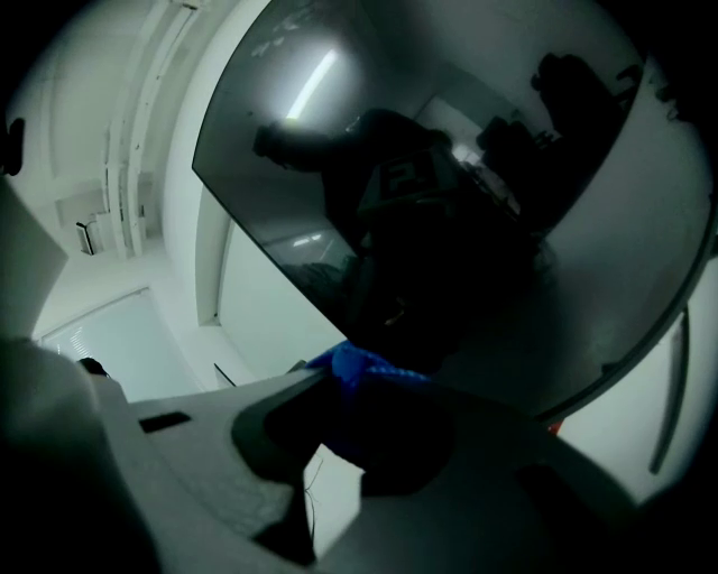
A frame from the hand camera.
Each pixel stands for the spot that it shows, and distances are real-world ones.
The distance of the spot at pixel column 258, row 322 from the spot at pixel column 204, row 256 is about 18.7 inches.
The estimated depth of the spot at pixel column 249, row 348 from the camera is 40.6 inches.
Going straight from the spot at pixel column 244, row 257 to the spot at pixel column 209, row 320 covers 35.7 inches.
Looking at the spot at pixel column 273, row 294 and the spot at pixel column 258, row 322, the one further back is the spot at pixel column 258, row 322.
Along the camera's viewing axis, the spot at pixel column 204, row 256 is 29.5 inches out.
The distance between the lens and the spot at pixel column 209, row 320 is 45.6 inches.
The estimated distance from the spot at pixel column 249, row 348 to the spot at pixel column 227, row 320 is 11.1 inches.
